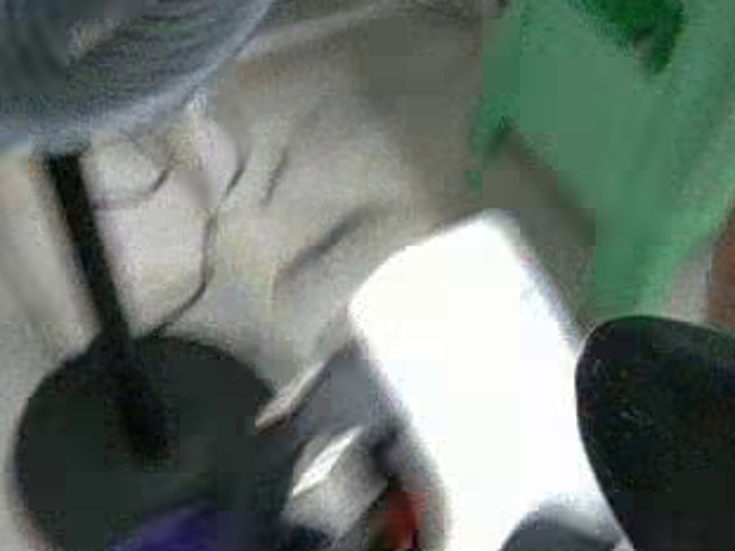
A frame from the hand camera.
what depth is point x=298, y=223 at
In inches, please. approximately 44.6 in
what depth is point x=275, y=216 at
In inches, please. approximately 44.9 in
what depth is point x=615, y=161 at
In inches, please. approximately 40.0 in
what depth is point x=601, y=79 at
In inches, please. approximately 39.3 in
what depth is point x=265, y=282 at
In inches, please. approximately 42.6 in
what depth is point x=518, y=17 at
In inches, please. approximately 42.0 in
